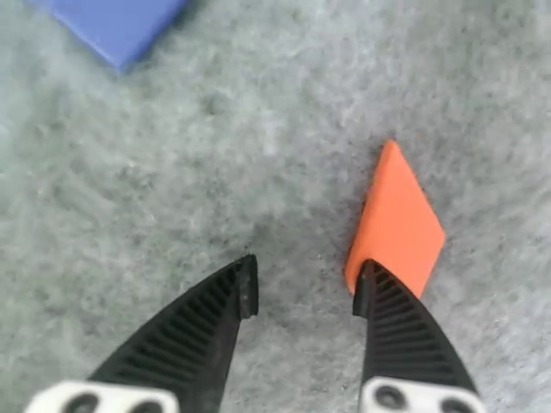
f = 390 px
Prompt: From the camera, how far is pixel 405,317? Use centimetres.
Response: 10.0

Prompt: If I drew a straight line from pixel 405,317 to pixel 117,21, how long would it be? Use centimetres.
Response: 11.0

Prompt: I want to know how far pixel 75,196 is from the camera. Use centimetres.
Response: 12.9

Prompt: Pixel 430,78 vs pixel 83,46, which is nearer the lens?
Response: pixel 83,46

